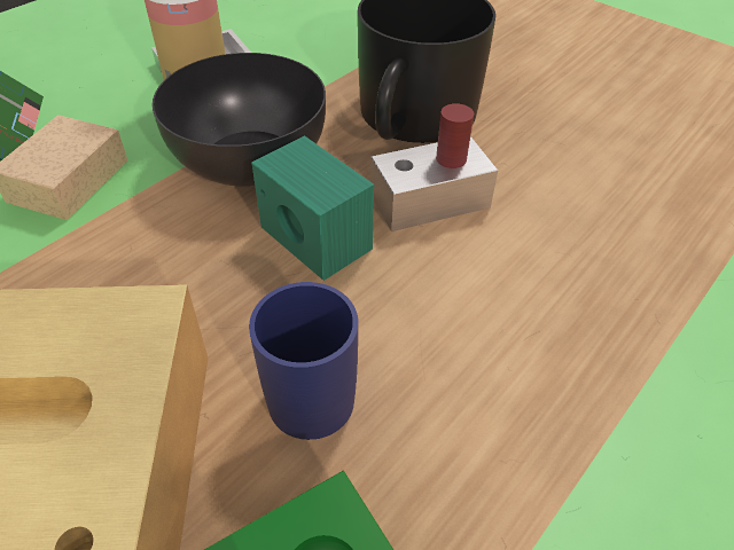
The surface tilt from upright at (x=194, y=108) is 27 deg.
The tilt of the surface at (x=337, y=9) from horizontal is 0 deg.
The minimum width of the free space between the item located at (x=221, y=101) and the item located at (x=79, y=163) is 0.031 meters.
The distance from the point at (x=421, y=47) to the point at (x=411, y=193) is 0.099 meters.
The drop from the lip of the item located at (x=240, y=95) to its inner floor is 0.048 meters.
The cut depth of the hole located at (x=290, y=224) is 0.007 meters.
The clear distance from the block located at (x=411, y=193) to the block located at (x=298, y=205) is 0.019 meters.
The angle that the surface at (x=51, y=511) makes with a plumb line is 90 deg.
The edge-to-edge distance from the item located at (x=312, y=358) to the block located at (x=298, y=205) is 0.057 meters.
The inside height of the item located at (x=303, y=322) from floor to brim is 0.059 meters.
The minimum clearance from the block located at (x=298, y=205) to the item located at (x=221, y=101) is 0.006 meters.
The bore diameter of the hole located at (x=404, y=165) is 0.012 meters.
